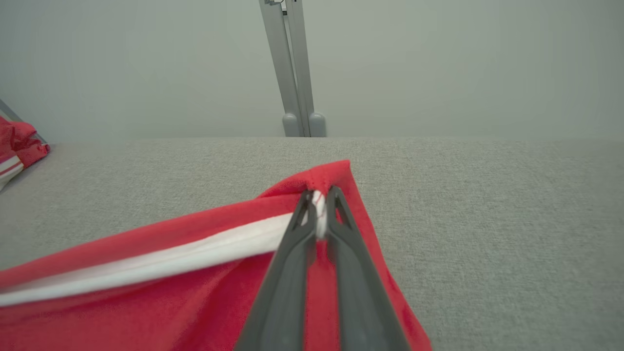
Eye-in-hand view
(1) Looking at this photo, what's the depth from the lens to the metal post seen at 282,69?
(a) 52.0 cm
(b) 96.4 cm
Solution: (a)
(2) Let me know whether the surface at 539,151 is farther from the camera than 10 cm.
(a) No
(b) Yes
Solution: (b)
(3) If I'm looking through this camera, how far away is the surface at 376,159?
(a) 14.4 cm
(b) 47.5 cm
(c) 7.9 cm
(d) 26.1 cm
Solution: (d)
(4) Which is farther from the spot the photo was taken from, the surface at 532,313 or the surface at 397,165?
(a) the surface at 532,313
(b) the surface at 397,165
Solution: (b)
